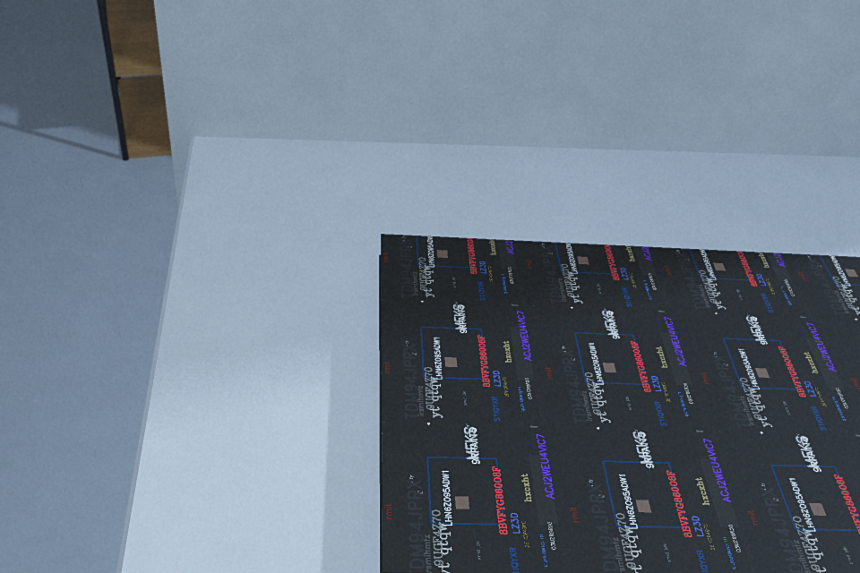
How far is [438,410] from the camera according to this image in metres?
0.32

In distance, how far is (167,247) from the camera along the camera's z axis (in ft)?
4.63

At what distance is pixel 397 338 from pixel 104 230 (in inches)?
46.95

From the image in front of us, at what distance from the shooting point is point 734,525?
0.989 feet

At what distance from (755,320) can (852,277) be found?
0.204 feet

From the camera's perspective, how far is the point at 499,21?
1.388 ft

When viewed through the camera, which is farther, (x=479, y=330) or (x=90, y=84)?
(x=90, y=84)

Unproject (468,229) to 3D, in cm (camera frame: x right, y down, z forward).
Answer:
(1.8, -2.6, 42.0)

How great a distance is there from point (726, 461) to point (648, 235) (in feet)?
0.46

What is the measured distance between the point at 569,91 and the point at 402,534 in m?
0.26

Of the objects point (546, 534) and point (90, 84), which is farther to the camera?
point (90, 84)

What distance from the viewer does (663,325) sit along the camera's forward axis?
36.8cm

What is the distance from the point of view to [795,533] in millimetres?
302

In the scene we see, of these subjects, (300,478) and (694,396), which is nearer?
(300,478)

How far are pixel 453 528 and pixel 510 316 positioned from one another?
101mm

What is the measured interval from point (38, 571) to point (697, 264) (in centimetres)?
88.7

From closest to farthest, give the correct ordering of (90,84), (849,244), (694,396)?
(694,396) → (849,244) → (90,84)

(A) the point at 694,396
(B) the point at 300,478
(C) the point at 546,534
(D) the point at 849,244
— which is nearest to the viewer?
(C) the point at 546,534

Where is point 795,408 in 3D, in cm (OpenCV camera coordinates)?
(13.8, 4.6, 34.2)

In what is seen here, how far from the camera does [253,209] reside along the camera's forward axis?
41.5 centimetres

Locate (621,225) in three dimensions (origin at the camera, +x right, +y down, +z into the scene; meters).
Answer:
(0.092, -0.030, 0.434)

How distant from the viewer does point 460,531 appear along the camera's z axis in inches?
11.39

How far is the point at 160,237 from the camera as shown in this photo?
1.43 meters
